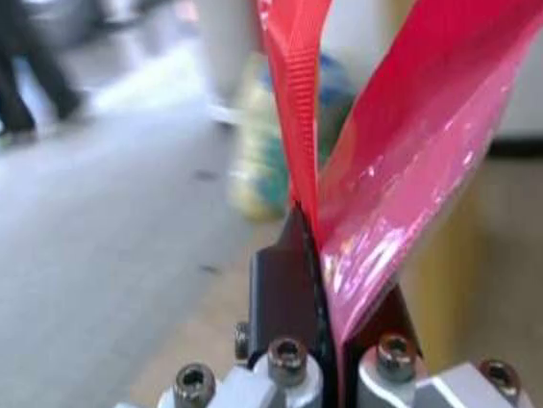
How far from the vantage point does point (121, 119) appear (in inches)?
101.14

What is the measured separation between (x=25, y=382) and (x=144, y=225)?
0.529m

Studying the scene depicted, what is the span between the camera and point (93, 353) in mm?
1036

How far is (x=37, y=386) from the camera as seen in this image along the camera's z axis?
3.296 ft

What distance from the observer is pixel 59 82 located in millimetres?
2700

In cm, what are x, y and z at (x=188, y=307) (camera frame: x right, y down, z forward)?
(-19.4, 18.1, 106.8)

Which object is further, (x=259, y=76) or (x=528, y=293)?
(x=259, y=76)

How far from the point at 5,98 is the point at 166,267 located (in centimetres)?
188.3

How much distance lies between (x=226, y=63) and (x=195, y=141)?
0.326 meters

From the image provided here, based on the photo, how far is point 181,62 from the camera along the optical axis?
331.9 cm

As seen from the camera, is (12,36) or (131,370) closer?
(131,370)

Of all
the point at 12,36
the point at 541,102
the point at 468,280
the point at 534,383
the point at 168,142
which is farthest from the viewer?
the point at 12,36

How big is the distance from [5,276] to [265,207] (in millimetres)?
888

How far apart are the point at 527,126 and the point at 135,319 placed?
3.299 feet

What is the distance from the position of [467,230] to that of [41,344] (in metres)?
0.996

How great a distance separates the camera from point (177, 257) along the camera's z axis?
126.0 centimetres

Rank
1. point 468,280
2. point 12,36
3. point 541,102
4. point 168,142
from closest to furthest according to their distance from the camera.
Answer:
1. point 468,280
2. point 541,102
3. point 168,142
4. point 12,36

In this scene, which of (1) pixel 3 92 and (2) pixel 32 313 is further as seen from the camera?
(1) pixel 3 92

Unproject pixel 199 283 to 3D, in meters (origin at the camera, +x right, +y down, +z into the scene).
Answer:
(-0.179, 0.147, 1.133)

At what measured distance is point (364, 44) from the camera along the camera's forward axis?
4.027 feet

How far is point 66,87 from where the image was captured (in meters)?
2.722

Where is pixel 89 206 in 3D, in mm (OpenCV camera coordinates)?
(-681, 8, 1722)

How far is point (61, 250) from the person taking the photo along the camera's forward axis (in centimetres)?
150.0
